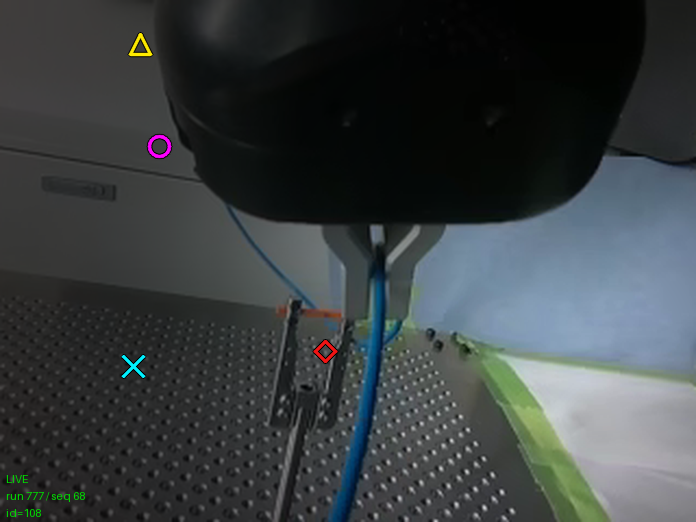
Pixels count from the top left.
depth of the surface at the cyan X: 21.0 in
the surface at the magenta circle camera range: 47.8 in
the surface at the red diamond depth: 25.1 in
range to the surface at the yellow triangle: 49.7 in
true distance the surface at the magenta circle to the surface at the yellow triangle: 8.4 in
